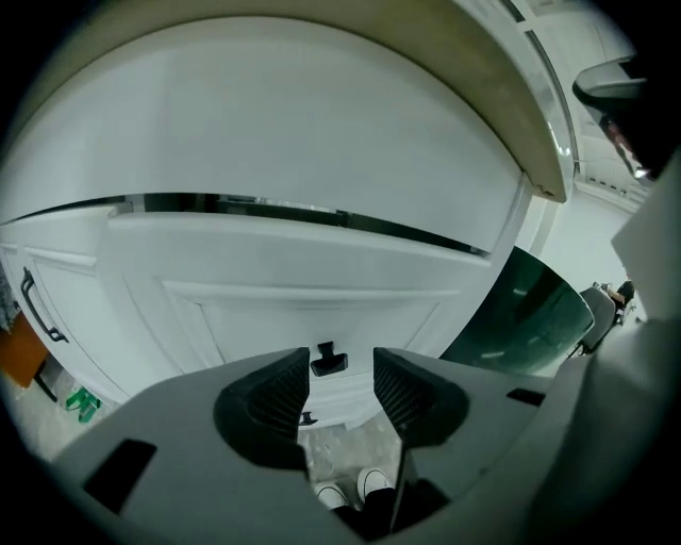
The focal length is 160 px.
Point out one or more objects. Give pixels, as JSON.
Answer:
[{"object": "countertop", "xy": [468, 72]}]

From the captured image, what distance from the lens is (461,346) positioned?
56.8 cm

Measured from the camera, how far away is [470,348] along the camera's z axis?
1.811ft
